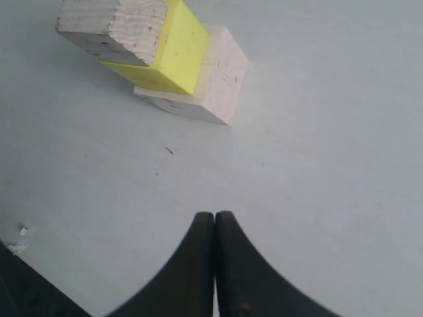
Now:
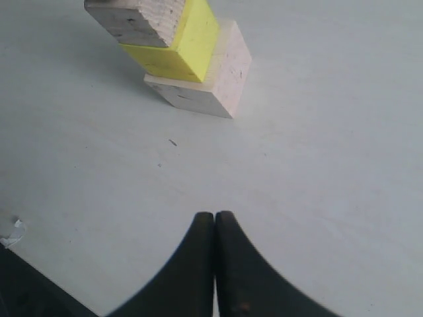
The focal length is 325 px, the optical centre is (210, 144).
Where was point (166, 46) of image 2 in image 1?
[147, 65]
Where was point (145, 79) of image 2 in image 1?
[135, 91]
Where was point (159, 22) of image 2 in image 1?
[136, 42]
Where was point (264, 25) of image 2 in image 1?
[261, 23]
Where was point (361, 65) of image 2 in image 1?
[365, 66]
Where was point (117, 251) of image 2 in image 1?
[118, 261]
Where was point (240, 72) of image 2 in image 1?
[235, 77]
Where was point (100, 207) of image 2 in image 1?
[100, 216]
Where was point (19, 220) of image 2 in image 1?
[24, 228]
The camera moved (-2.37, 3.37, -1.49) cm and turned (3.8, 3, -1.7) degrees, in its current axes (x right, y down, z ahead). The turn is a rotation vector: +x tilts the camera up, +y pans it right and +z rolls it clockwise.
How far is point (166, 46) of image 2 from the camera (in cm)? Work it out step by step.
Match in image 1: (147, 65)
Lens distortion: small
With the camera's turn undone = (147, 65) rotated by (-3.8, -3, 1.7) degrees = (132, 85)
Parallax in y = 85 − 46 = 39 px
Pixels from centre = 85 − 144 = -59 px
Depth = (focal length × move down − pixels from centre × move ahead) ÷ parallax = (325 × 3.37 − (-59) × (-1.49)) ÷ 39 = (1095.25 − 87.91) ÷ 39 = 1007.34 ÷ 39 = 25.8 cm
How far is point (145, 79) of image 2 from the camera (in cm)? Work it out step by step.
Match in image 1: (135, 91)
Lens distortion: small
With the camera's turn undone = (135, 91) rotated by (-3.8, -3, 1.7) degrees = (119, 110)
Parallax in y = 110 − 79 = 31 px
Pixels from centre = 110 − 144 = -34 px
Depth = (focal length × move down − pixels from centre × move ahead) ÷ parallax = (325 × 3.37 − (-34) × (-1.49)) ÷ 31 = (1095.25 − 50.66) ÷ 31 = 1044.59 ÷ 31 = 33.7 cm
